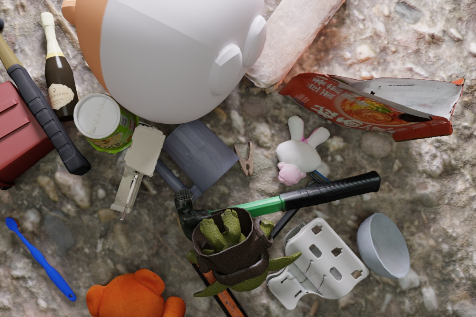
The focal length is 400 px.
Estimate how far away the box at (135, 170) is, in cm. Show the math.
Opposite edges: (152, 125), (120, 220)
True size ≈ 15.0 cm
Size in the image = √((152 − 120)² + (220 − 125)²) = 100 px
Depth = focal length × true size ÷ size in the image = 400 × 15.0 ÷ 100 = 60.0 cm
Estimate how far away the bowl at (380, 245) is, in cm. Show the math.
Opposite edges: (374, 213), (400, 278)
True size ≈ 11.4 cm
Size in the image = √((400 − 374)² + (278 − 213)²) = 70 px
Depth = focal length × true size ÷ size in the image = 400 × 11.4 ÷ 70 = 65.1 cm
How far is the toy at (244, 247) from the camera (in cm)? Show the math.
Opposite edges: (187, 255), (301, 255)
True size ≈ 17.1 cm
Size in the image = 301 − 187 = 114 px
Depth = focal length × true size ÷ size in the image = 400 × 17.1 ÷ 114 = 60.0 cm
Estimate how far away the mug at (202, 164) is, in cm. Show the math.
Opposite edges: (167, 183), (216, 135)
True size ≈ 11.4 cm
Size in the image = √((216 − 167)² + (183 − 135)²) = 69 px
Depth = focal length × true size ÷ size in the image = 400 × 11.4 ÷ 69 = 66.1 cm
